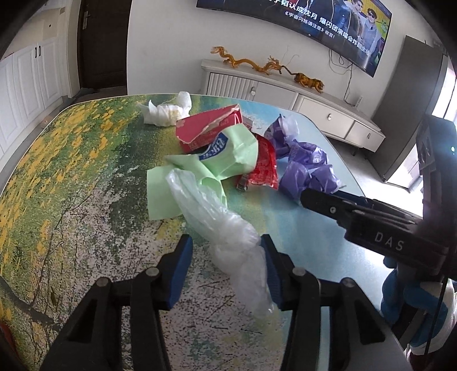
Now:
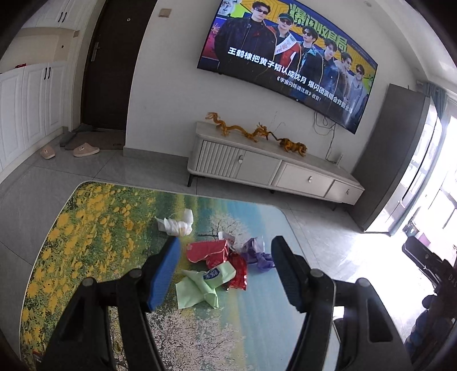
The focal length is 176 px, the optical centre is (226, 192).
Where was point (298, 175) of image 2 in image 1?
[316, 111]
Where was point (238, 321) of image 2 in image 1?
hidden
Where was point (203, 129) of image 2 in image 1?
[209, 63]
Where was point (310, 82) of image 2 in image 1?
[322, 19]
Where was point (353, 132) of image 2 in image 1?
[371, 75]
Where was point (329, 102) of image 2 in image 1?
[343, 40]
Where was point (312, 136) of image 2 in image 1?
[329, 74]
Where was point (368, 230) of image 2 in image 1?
[390, 181]
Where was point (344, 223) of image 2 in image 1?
[365, 170]
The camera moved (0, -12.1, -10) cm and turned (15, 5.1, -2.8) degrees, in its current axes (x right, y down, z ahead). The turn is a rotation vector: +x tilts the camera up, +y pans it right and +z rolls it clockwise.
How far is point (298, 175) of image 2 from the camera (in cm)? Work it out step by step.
Match in image 1: (316, 111)
Lens distortion: too large to triangulate
Depth by eye ~ 131.5 cm
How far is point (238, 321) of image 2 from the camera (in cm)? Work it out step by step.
Match in image 1: hidden, so can't triangulate
Depth by eye ~ 22.3 cm
